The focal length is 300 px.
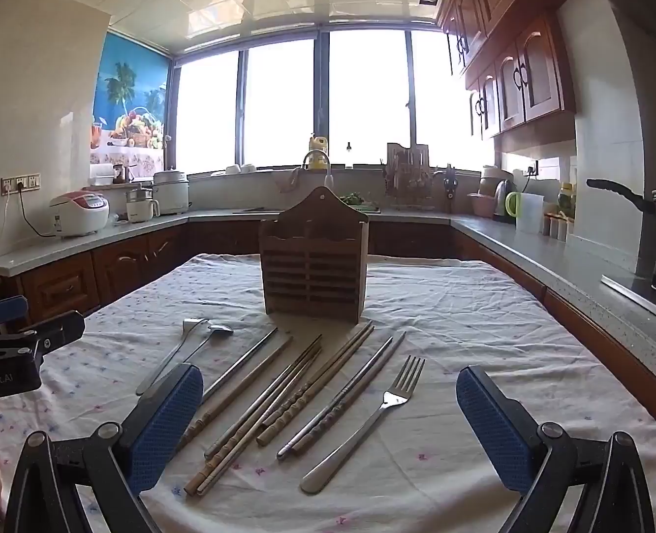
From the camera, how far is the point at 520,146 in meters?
1.46

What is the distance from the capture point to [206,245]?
1624 millimetres

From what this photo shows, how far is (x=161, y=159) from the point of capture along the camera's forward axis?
2.17 meters

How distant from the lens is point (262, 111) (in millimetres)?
2128

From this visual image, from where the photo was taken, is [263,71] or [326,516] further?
[263,71]

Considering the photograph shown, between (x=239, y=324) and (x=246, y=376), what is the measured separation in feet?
0.42

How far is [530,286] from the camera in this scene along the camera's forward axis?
1.813 ft

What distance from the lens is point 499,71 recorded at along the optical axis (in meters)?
1.10

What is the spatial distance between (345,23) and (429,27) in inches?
25.30

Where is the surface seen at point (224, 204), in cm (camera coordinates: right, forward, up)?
(-77.1, 213.6, 46.1)

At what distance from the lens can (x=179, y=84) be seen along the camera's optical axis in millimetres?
2119

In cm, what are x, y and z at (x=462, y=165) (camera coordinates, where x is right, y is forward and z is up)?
(96.3, 194.0, 73.0)

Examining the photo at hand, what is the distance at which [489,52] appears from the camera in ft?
3.48

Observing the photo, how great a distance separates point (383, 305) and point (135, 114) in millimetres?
2361

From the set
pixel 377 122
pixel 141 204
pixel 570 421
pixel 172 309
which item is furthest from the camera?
pixel 377 122

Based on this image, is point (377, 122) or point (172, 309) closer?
point (172, 309)

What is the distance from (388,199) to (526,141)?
93.1 centimetres

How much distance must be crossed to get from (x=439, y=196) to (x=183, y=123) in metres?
2.15

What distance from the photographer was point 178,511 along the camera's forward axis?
5.05 inches

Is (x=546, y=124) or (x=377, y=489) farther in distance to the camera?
(x=546, y=124)

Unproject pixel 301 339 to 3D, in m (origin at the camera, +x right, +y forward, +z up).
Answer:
(-0.033, 0.369, -0.091)

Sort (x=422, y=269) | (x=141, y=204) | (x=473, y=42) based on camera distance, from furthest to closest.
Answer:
(x=141, y=204)
(x=473, y=42)
(x=422, y=269)

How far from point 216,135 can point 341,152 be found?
1.05 metres
